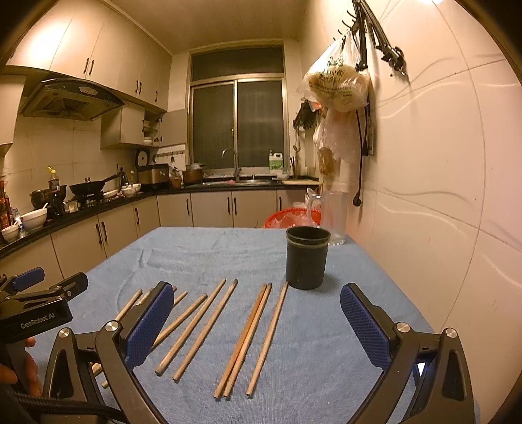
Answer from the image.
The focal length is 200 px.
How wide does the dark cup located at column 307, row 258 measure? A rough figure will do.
I'd put it at 7 centimeters.
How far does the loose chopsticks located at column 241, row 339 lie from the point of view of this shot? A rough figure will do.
Roughly 23 centimeters.
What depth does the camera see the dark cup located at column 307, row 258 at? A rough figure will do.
32 centimeters from the camera.
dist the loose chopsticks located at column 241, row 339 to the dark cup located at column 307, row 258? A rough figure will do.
Around 17 centimeters, point to point.
